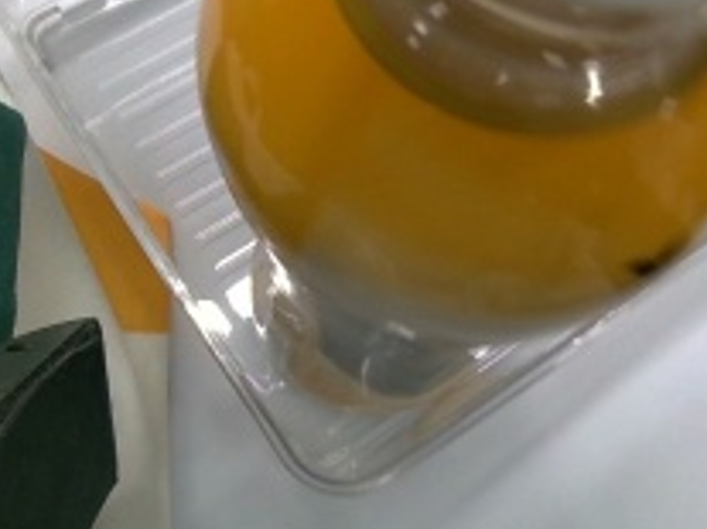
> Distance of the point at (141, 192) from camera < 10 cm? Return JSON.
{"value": false}
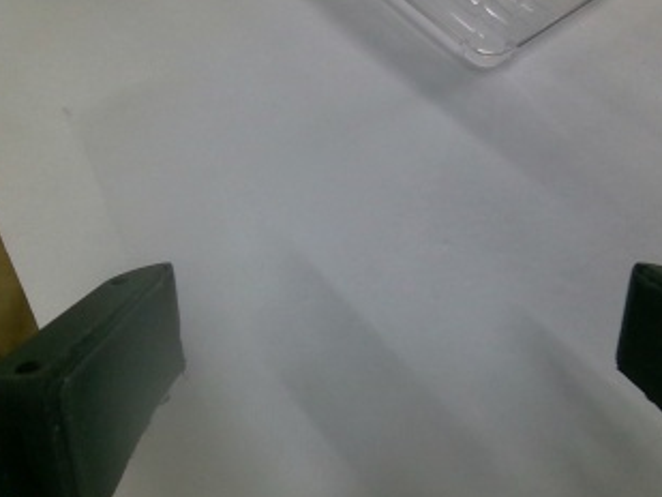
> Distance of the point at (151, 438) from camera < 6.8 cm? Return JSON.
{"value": false}
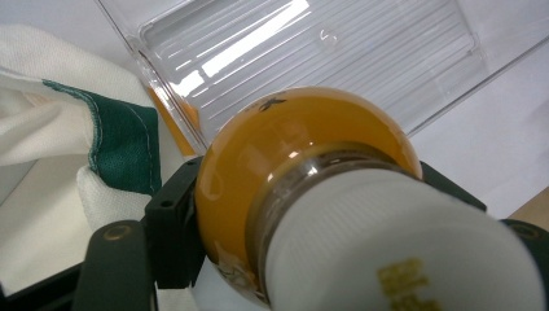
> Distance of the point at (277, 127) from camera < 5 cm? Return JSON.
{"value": false}
